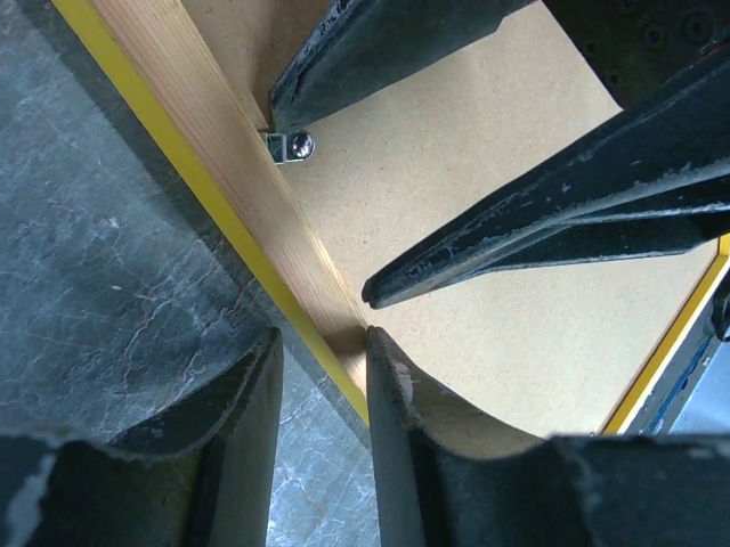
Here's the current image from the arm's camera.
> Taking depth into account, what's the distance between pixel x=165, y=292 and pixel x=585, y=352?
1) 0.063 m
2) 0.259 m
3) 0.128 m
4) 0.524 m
2
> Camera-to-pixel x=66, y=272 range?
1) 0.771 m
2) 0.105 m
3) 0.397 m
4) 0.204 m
2
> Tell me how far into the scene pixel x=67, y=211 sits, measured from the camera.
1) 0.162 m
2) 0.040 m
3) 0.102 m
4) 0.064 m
3
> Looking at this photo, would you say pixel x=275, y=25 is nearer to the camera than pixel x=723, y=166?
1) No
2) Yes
1
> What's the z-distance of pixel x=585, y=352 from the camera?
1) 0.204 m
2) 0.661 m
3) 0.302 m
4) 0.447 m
3
